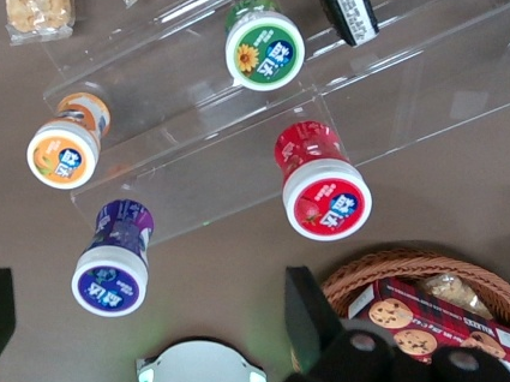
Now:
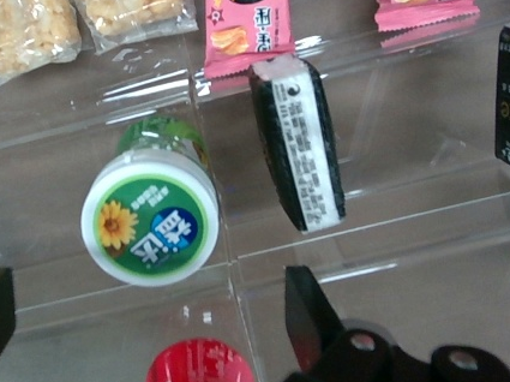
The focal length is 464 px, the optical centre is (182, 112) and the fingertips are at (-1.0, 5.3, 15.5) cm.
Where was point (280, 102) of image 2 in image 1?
out of view
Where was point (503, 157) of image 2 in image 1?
out of view
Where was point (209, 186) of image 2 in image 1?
[294, 26]
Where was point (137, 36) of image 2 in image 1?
out of view
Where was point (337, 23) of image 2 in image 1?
out of view
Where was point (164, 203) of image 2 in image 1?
[272, 39]
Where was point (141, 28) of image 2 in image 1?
out of view
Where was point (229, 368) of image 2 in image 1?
[322, 130]
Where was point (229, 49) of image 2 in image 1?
out of view
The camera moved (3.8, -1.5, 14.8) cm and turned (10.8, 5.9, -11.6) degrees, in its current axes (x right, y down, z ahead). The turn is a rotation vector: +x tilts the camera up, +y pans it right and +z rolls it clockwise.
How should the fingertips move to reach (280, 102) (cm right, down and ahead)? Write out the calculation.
Same point in image 1: out of view, so can't triangulate
Depth by eye ~ 20.0 cm
Right of the camera = (x - centre x) * depth / focal length = (280 - 182) * 20.0 / 464 = 4.2 cm
Down from the camera = (y - centre y) * depth / focal length = (102 - 112) * 20.0 / 464 = -0.4 cm
From the fingertips = (right, down, depth) - fingertips = (4.2, -0.4, 20.0) - (-1.0, 5.3, 15.5) = (5.2, -5.7, 4.5) cm
Between the fingers? no
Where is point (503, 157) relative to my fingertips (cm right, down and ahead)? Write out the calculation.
Same point in image 1: out of view, so can't triangulate
Depth by eye ~ 24.3 cm
Right of the camera ~ 17.0 cm
Down from the camera ~ 2.4 cm
From the fingertips = (right, down, depth) - fingertips = (17.0, 2.4, 24.3) - (-1.0, 5.3, 15.5) = (18.0, -2.9, 8.8) cm
Between the fingers? no
